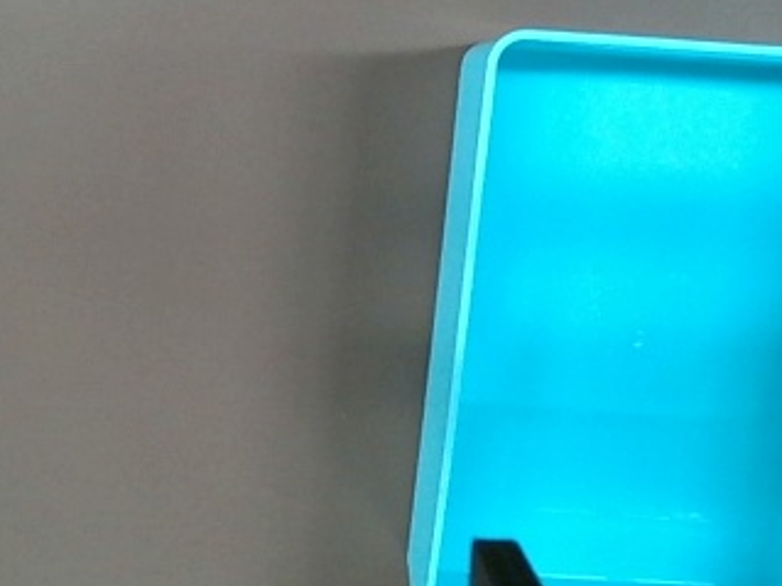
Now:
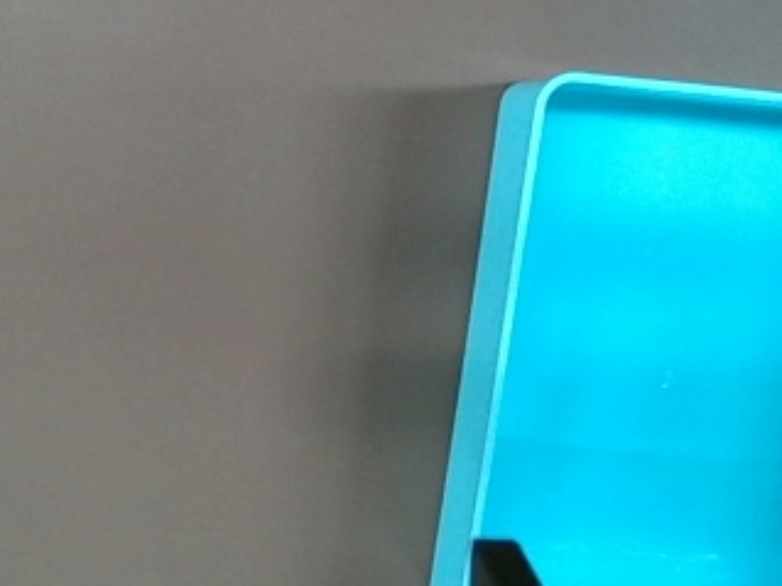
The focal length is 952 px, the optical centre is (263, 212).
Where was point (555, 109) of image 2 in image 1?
[506, 69]
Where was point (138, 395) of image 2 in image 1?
[109, 371]
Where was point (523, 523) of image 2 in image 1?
[497, 489]
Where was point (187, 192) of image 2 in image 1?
[149, 166]
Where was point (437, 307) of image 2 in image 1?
[405, 274]
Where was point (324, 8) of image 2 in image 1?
out of view
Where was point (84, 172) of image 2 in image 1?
[45, 149]
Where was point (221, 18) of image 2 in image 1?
out of view
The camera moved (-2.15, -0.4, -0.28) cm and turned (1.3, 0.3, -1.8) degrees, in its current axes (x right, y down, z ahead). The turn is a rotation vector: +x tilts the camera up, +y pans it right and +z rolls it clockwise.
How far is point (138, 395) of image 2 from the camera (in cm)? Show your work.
Match in image 1: (109, 371)
Lens distortion: small
Corrected for the turn = (109, 371) rotated by (-1.3, -0.3, 1.8) degrees = (98, 388)
Shift in x = 98 - 138 = -40 px
Pixels from centre = 98 - 263 = -165 px
Depth = (focal length · move right - pixels from centre · move ahead) / shift = (952 · (-2.15) - (-165) · (-0.28)) / (-40) = (-2046.8 - 46.2) / (-40) = -2093 / (-40) = 52.3 cm
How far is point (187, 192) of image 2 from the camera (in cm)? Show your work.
Match in image 1: (149, 166)
Lens distortion: small
Corrected for the turn = (149, 166) rotated by (-1.3, -0.3, 1.8) degrees = (145, 184)
Shift in x = 145 - 187 = -42 px
Pixels from centre = 145 - 263 = -118 px
Depth = (focal length · move right - pixels from centre · move ahead) / shift = (952 · (-2.15) - (-118) · (-0.28)) / (-42) = (-2046.8 - 33.04) / (-42) = -2079.84 / (-42) = 49.5 cm
